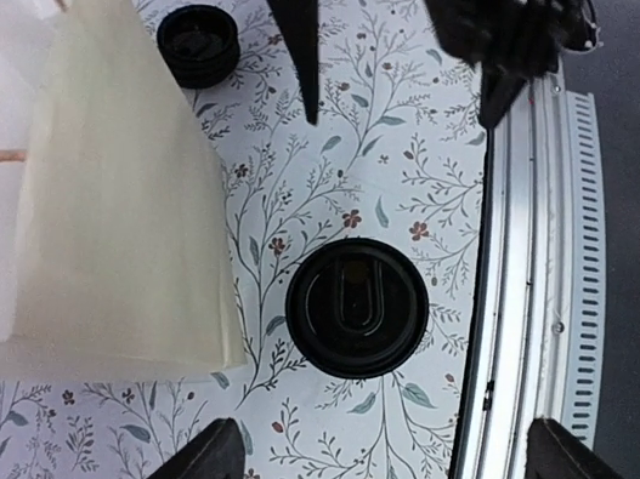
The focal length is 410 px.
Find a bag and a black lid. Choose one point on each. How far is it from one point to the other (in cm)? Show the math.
Bag: pixel (117, 289), depth ≈ 15.1 cm
Black lid: pixel (357, 300), depth ≈ 24.3 cm
Offset across the image ≈ 10.0 cm
Depth offset = 24.3 - 15.1 = 9.2 cm
Straight-line distance = √(offset across the image² + depth offset²) = √(10.0² + 9.2²) = 13.6 cm
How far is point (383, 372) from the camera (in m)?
0.238
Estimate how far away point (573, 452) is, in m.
0.071
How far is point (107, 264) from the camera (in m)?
0.146
